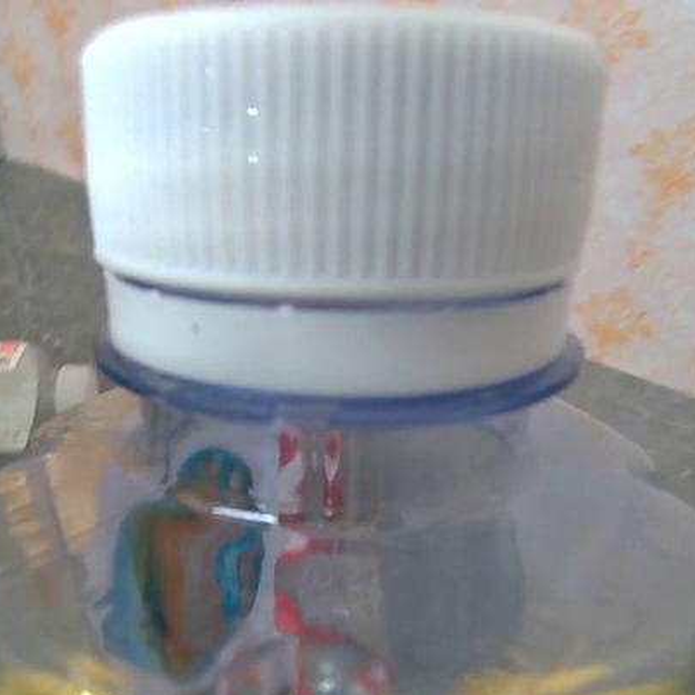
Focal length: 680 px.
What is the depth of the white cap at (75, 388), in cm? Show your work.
Physical size ~ 2.7 cm
Edges: (54, 388), (99, 388)
Size in pixels = 99 - 54 = 45 px
Depth = focal length * physical size / size in pixels = 680 * 2.7 / 45 = 40.8 cm
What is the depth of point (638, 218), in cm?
46.2
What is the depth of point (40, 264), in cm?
59.5
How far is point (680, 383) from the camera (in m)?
0.510
